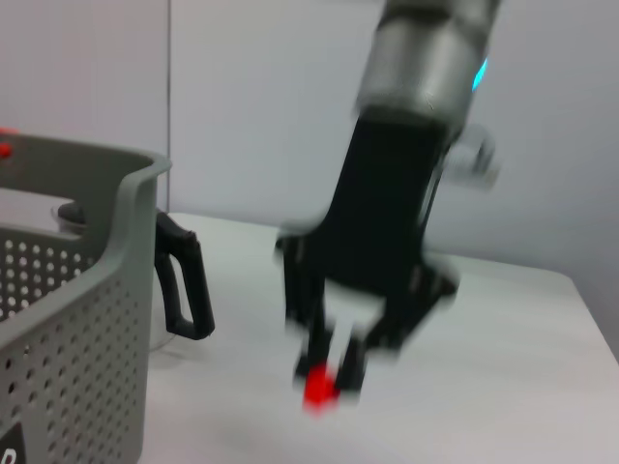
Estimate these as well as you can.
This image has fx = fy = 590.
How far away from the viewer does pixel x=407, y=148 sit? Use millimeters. Roughly 306 millimeters.
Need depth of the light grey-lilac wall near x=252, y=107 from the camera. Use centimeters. Roughly 84.1 centimeters.
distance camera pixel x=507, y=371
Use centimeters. Roughly 53.7 centimeters.
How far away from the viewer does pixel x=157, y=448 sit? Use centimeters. Roughly 39.3 centimeters.
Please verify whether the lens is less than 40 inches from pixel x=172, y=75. Yes.
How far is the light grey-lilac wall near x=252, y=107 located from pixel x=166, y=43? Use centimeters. Roughly 14.7 centimeters.
